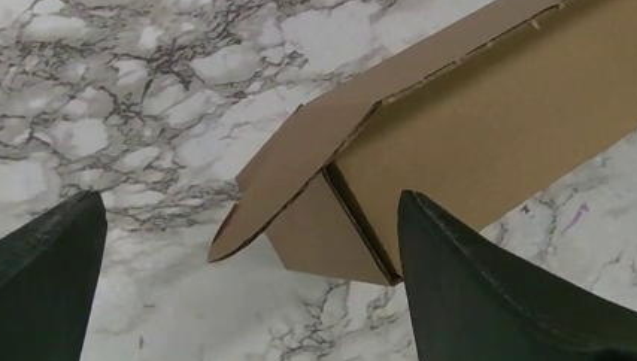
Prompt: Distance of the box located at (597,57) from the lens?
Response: 219 mm

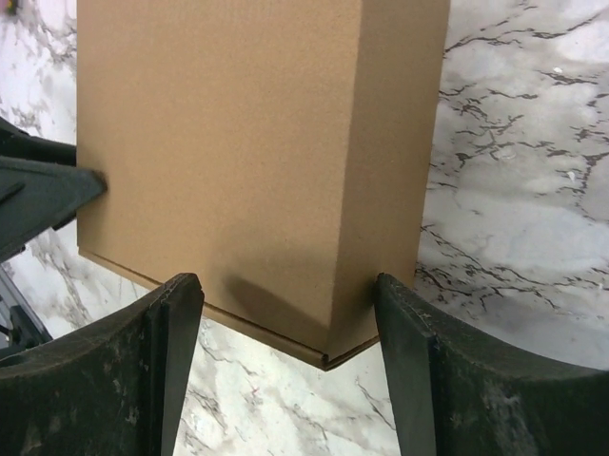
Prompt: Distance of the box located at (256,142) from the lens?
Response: 143 mm

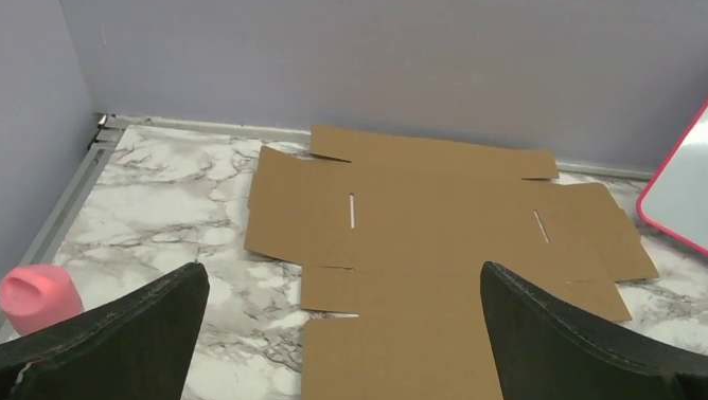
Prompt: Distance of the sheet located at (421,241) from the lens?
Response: 556 mm

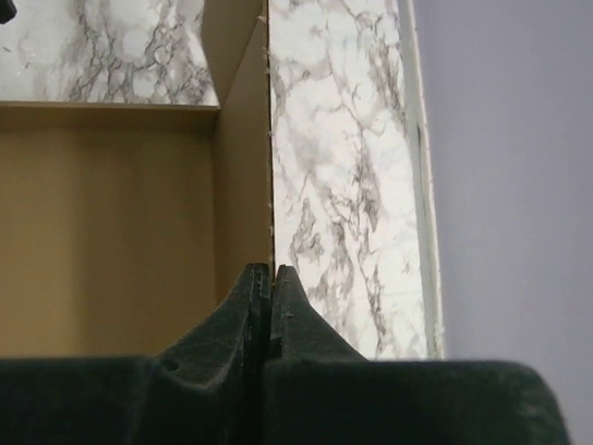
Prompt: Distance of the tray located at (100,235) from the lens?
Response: 393 mm

